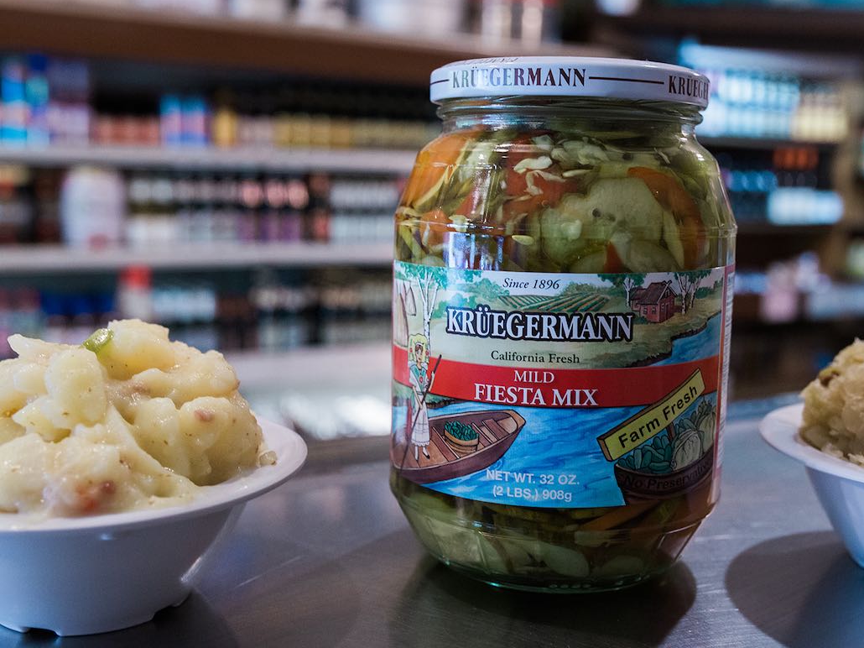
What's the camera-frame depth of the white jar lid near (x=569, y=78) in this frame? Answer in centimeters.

That's 42.5 cm.

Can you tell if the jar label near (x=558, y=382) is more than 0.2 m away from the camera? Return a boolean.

true

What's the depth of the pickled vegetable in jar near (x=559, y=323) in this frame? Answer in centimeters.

I'd estimate 42.2 cm.

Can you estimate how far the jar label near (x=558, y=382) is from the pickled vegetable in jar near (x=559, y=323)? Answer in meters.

It's about 0.018 m.

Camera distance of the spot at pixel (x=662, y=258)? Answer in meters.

That's 0.432 m.

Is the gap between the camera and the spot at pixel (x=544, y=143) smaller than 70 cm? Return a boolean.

true

